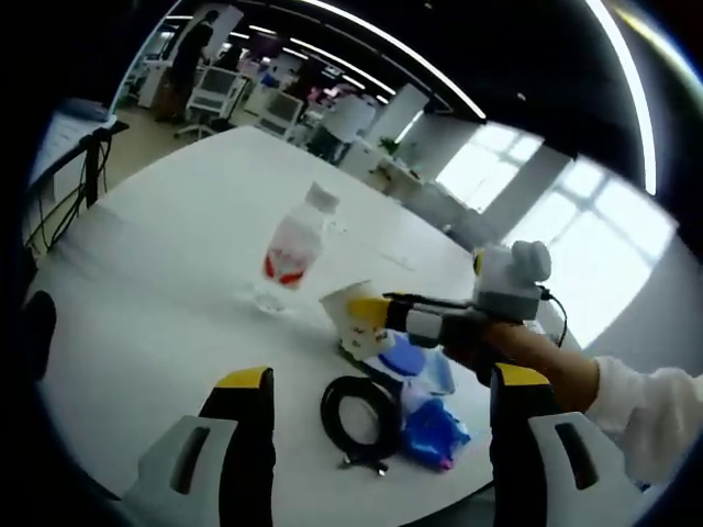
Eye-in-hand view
1. Find the distance between the spot at (x=480, y=190) and the camera. In cm, please. Reply in plain English.
That's 329 centimeters.
2. Find the distance between the spot at (x=550, y=223) and the camera. In cm, please. Reply in plain English.
That's 218 centimeters.
3. Find the distance between the spot at (x=426, y=132) and the camera. In cm, please. Reply in plain English.
That's 521 centimeters.
